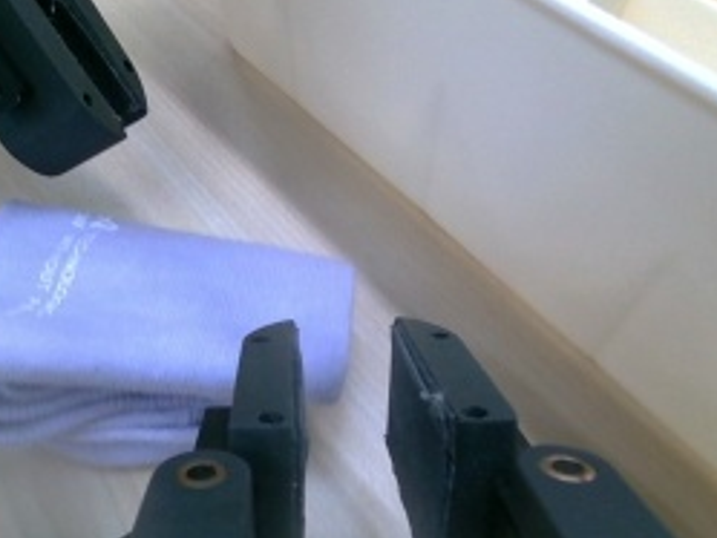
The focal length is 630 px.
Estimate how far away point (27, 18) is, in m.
0.119
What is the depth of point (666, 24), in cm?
14.8
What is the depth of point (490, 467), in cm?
7.2
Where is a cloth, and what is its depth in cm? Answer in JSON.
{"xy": [73, 315], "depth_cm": 12.7}
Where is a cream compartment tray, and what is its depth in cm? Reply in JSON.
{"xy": [640, 139], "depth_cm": 9.8}
